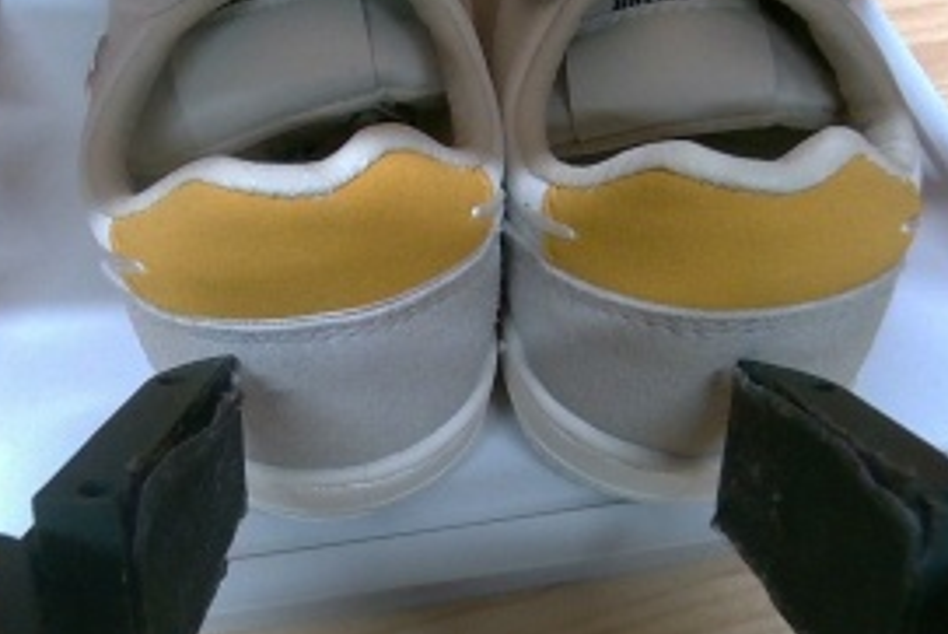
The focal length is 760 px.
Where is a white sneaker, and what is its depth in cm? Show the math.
Pixel: (292, 131)
Endpoints: (99, 229), (498, 229)
Size in the image = 498 - 99 = 399 px
Real size ~ 4.7 cm
Depth = focal length * real size / size in the image = 760 * 4.7 / 399 = 9.0 cm
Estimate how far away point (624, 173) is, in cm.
8.3
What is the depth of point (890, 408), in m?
0.145
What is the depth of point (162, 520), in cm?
7.3
